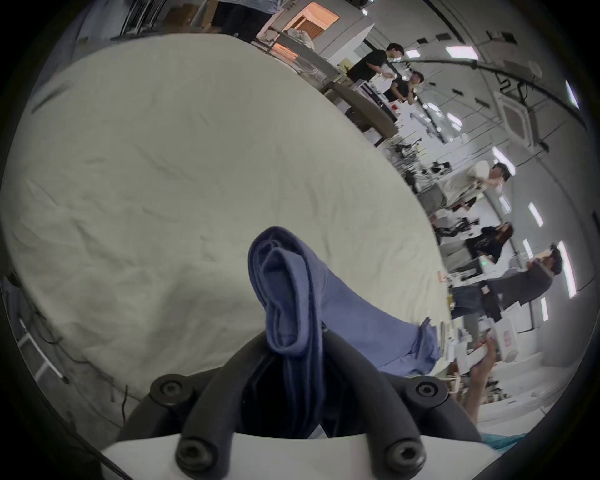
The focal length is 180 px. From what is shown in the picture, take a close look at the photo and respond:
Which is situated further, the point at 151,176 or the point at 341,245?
the point at 341,245

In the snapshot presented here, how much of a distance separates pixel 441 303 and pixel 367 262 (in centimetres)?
74.2

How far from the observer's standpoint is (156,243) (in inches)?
5.11

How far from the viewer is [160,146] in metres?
0.153

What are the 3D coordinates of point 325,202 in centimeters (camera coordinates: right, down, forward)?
(4.6, -7.0, 32.1)

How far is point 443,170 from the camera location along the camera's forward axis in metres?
3.627

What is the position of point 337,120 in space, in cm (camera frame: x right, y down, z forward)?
(16.1, -51.8, 63.9)

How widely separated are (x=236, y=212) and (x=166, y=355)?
0.170 meters

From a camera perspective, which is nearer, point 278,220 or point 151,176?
point 151,176

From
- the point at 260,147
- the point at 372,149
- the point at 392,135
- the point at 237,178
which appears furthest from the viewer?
the point at 392,135

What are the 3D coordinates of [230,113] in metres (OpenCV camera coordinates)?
(-0.125, -0.225, 0.246)

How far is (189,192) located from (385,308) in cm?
39.8

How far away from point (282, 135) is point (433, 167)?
5531 mm

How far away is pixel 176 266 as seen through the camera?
13.9 centimetres

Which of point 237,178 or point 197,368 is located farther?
point 237,178

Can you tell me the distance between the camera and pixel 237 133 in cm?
24.1

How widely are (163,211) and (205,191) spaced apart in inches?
2.18

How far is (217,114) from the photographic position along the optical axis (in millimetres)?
227

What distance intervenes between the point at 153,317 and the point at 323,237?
25.2cm

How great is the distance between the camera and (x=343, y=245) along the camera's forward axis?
12.25 inches

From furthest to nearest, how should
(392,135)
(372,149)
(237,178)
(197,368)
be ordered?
(392,135) → (372,149) → (237,178) → (197,368)

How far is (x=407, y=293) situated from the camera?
0.433 meters

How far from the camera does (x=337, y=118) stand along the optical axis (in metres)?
0.644
